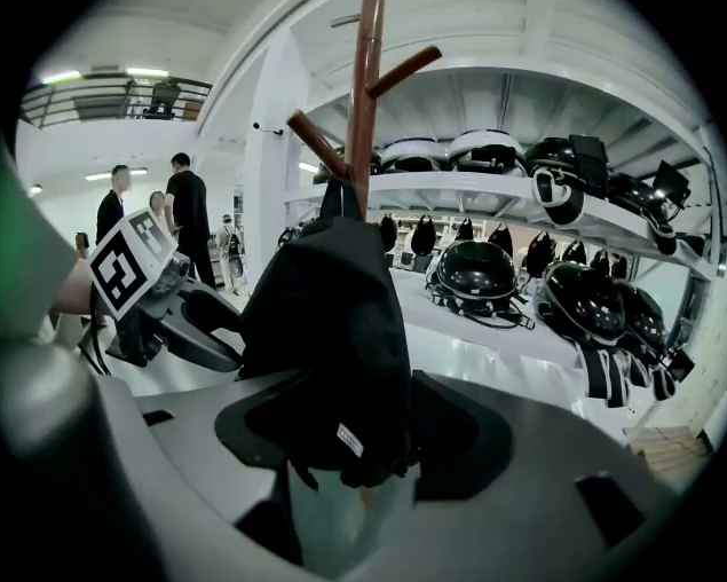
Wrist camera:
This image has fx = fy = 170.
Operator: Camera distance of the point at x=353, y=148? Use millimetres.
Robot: Looks like 166 mm.
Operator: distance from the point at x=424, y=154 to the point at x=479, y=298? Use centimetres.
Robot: It's about 52.9 cm.
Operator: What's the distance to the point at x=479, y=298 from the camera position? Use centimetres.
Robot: The camera is 49.0 cm from the point at x=479, y=298.
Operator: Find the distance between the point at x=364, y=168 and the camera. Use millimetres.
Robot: About 179 mm.
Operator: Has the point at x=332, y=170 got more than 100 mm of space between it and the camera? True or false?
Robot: true
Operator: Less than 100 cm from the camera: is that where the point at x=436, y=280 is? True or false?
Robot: true
